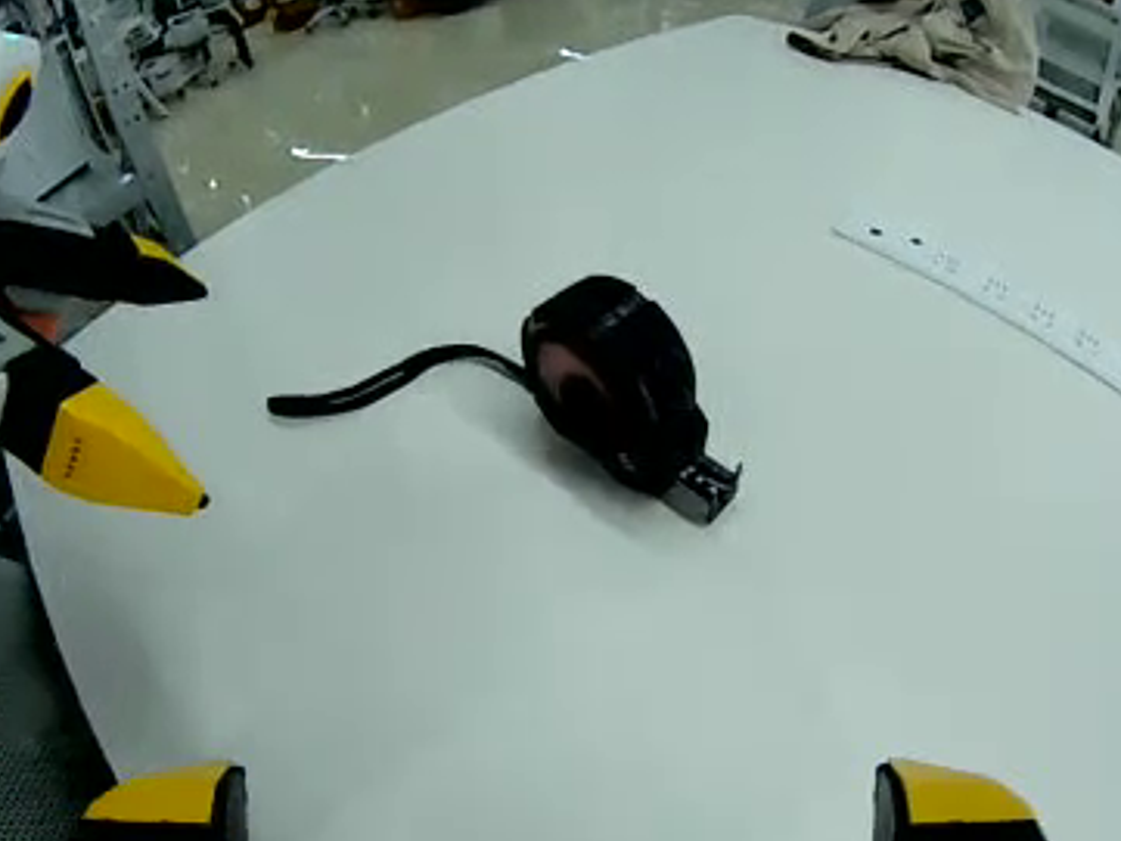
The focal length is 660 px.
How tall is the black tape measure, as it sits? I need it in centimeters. 8.4 centimetres
